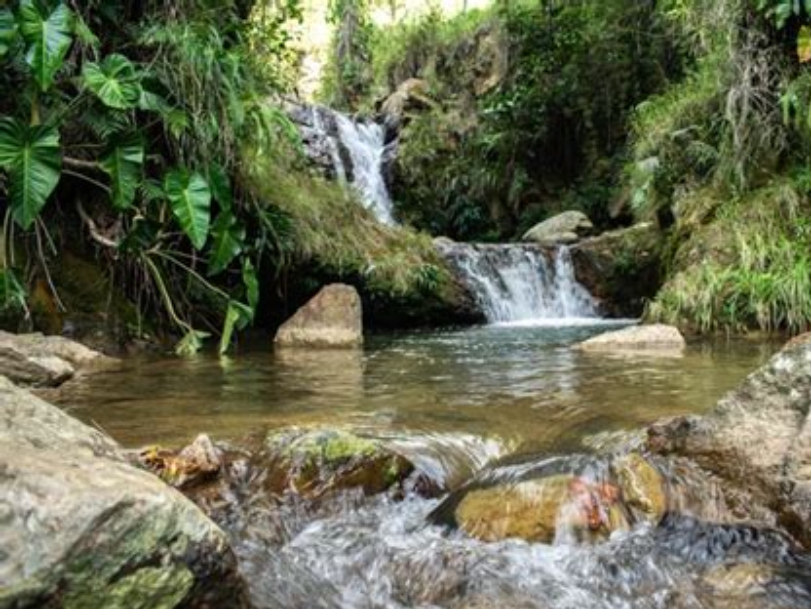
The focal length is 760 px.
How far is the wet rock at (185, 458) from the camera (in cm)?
279.3
